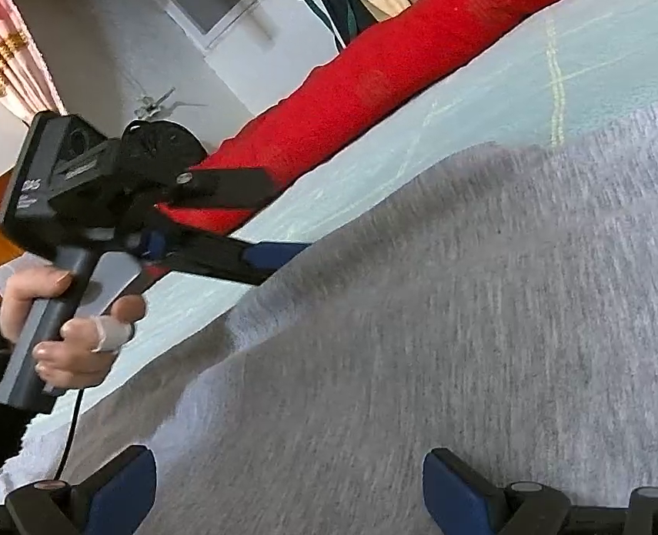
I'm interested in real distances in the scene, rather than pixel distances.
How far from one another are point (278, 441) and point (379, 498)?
83mm

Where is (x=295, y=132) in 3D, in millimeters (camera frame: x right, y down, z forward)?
(-50, -209, 870)

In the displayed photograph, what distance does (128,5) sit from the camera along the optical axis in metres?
2.501

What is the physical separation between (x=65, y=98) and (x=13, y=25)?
402 mm

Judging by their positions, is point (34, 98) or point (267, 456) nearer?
point (267, 456)

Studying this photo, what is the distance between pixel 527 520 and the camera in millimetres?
80

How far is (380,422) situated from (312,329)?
3.32 inches

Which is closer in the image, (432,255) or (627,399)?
(627,399)

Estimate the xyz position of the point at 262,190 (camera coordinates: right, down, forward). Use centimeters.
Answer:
(-3.1, -3.6, 26.6)

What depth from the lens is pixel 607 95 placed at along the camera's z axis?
31.2 cm

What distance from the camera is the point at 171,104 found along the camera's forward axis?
247.7 centimetres

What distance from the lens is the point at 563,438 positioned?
13.5cm

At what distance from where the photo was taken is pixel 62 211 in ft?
0.963

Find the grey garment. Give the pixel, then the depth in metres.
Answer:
(579, 336), 0.159 metres

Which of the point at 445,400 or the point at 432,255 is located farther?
the point at 432,255

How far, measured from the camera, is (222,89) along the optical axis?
9.211ft

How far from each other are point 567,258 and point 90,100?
7.582ft

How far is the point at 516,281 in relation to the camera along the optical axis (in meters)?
0.201
